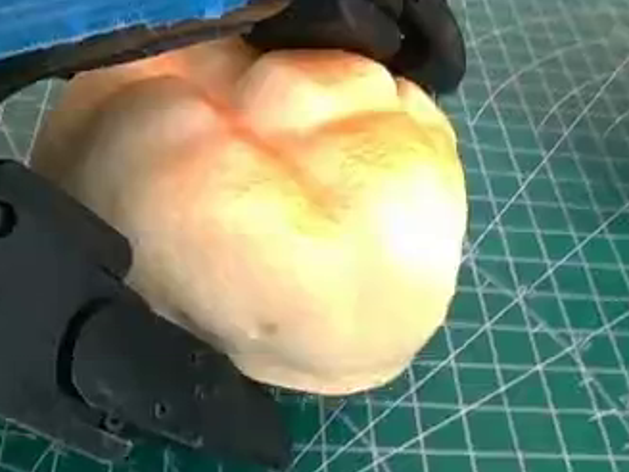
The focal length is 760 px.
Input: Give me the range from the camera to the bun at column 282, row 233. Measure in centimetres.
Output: Approximately 10.0cm
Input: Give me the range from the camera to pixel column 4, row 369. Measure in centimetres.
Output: Approximately 7.7cm
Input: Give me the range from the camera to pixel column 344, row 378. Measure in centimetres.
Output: Approximately 11.1cm
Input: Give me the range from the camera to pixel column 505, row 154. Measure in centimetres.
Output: Approximately 20.3cm
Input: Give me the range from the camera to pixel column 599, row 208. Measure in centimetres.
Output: Approximately 19.6cm
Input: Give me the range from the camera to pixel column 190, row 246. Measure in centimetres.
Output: Approximately 10.2cm
